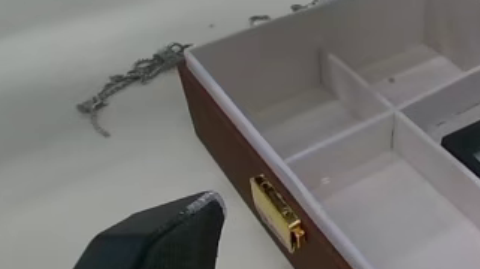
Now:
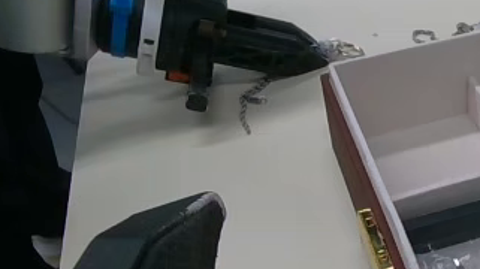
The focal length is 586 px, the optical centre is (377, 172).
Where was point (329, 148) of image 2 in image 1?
[192, 135]
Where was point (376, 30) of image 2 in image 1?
[211, 21]
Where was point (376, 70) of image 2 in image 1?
[234, 51]
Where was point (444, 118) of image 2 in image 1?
[302, 91]
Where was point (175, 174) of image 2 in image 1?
[27, 191]
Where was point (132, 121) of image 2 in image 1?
out of view
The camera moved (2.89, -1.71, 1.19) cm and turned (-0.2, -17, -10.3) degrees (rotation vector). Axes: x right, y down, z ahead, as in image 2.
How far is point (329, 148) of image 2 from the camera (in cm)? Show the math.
Match in image 1: (192, 135)
Lens distortion: small
Corrected for the turn = (192, 135) rotated by (0.2, 17, 10.3) degrees = (380, 119)
Disparity in x = 380 - 329 = 51 px
Pixels from centre = 380 - 377 = 3 px
Depth = (focal length * move right - pixels from centre * move ahead) / disparity = (586 * 2.89 - 3 * 1.19) / 51 = (1693.54 - 3.57) / 51 = 1689.97 / 51 = 33.1 cm
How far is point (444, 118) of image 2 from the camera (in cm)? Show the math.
Match in image 1: (302, 91)
Lens distortion: small
Corrected for the turn = (302, 91) rotated by (0.2, 17, 10.3) degrees = (492, 92)
Disparity in x = 492 - 444 = 48 px
Pixels from centre = 492 - 377 = 115 px
Depth = (focal length * move right - pixels from centre * move ahead) / disparity = (586 * 2.89 - 115 * 1.19) / 48 = (1693.54 - 136.85) / 48 = 1556.69 / 48 = 32.4 cm
